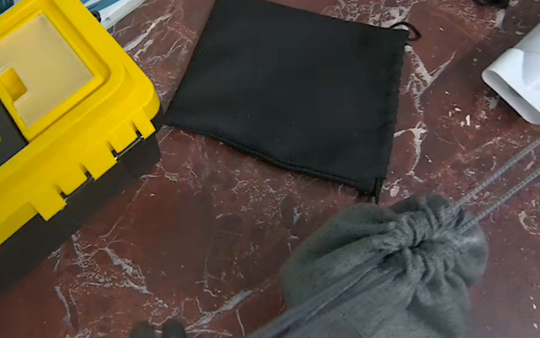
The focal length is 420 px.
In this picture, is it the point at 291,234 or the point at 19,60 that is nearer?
the point at 19,60

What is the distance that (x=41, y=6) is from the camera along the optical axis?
34.2cm

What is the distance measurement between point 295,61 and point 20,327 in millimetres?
424

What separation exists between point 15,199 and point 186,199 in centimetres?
20.6

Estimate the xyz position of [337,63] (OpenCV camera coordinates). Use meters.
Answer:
(0.077, -0.124, 0.540)

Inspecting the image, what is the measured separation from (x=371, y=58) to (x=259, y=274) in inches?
10.77

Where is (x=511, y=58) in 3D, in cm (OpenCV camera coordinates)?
(24.3, -11.5, 51.3)

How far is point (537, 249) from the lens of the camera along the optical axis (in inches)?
19.64

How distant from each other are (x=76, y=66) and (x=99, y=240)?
0.205m

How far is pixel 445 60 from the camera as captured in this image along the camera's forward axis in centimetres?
56.3

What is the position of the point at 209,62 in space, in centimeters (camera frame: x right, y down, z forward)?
(-7.8, -12.7, 52.2)

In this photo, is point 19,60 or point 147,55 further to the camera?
point 147,55

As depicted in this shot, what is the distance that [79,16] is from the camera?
340 mm

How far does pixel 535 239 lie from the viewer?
50.1cm

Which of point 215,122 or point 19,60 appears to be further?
point 215,122

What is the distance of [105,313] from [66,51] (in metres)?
0.258

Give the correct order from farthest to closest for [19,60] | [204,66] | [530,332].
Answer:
[204,66], [530,332], [19,60]

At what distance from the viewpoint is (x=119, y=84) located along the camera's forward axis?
1.054 feet

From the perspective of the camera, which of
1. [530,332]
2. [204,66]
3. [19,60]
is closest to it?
[19,60]

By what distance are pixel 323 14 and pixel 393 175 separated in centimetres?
21.5

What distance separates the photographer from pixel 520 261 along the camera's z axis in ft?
1.620

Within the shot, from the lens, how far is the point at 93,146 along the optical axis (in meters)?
0.326

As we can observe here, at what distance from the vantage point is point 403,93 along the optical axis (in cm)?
54.5
